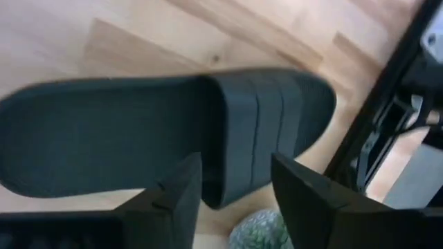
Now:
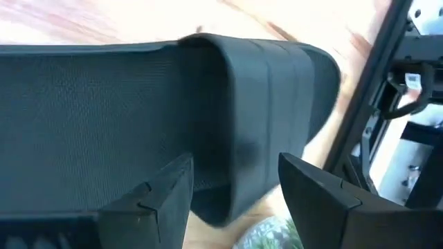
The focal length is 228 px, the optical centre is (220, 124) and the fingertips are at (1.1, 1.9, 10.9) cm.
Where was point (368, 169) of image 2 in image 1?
[364, 180]
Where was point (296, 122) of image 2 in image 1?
[282, 139]
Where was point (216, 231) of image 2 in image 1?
[214, 213]
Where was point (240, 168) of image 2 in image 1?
[230, 167]
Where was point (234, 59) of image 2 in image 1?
[229, 94]
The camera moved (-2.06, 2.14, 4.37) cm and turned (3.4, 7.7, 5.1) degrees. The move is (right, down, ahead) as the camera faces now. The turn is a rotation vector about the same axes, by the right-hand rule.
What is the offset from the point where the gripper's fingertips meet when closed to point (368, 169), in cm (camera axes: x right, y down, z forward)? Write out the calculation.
Same point in image 1: (364, 180)
Lens distortion: small
Corrected for the turn = (364, 180) rotated by (-3.4, -7.7, -5.1) degrees = (331, 179)
Shift in x = 331 − 368 = -37 px
Pixels from centre = 331 − 220 = 111 px
Depth = (focal length × move right − pixels from centre × move ahead) / shift = (228 × (-2.06) − 111 × 4.37) / (-37) = (-469.68 − 485.07) / (-37) = -954.75 / (-37) = 25.8 cm
Right of the camera ≈ 17.0 cm
Down from the camera ≈ 5.1 cm
Offset = (right, down, depth) − fingertips = (17.0, 5.1, 25.8) − (1.1, 1.9, 10.9) = (15.9, 3.2, 14.9) cm
Between the fingers? no
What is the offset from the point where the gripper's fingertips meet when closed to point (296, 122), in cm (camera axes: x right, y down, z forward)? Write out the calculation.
Same point in image 1: (282, 139)
Lens distortion: small
Corrected for the turn = (282, 139) rotated by (-3.4, -7.7, -5.1) degrees = (252, 148)
Shift in x = 252 − 296 = -44 px
Pixels from centre = 252 − 220 = 32 px
Depth = (focal length × move right − pixels from centre × move ahead) / shift = (228 × (-2.06) − 32 × 4.37) / (-44) = (-469.68 − 139.84) / (-44) = -609.52 / (-44) = 13.9 cm
Right of the camera = (x − centre x) × depth / focal length = (296 − 220) × 13.9 / 228 = 4.6 cm
Down from the camera = (y − centre y) × depth / focal length = (122 − 124) × 13.9 / 228 = -0.1 cm
Offset = (right, down, depth) − fingertips = (4.6, -0.1, 13.9) − (1.1, 1.9, 10.9) = (3.5, -2.0, 3.0) cm
Between the fingers? no
